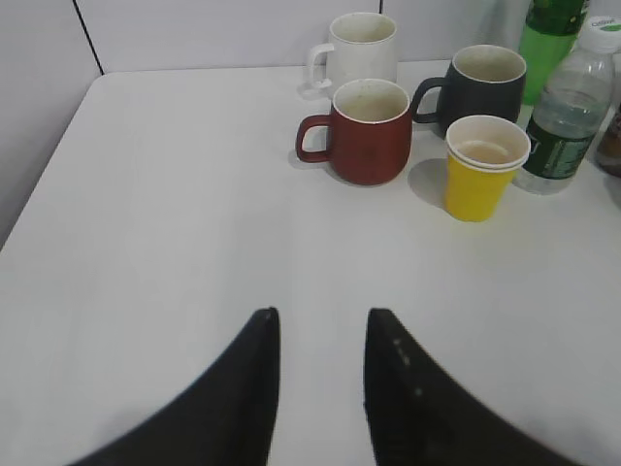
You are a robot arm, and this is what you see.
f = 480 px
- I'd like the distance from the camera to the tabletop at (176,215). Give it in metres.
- 0.484 m
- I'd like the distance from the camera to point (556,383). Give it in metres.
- 0.355 m
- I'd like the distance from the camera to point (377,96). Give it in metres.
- 0.497 m
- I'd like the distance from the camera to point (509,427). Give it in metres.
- 0.071 m
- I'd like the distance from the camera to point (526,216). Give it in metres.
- 0.470 m
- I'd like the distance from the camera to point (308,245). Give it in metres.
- 0.452 m
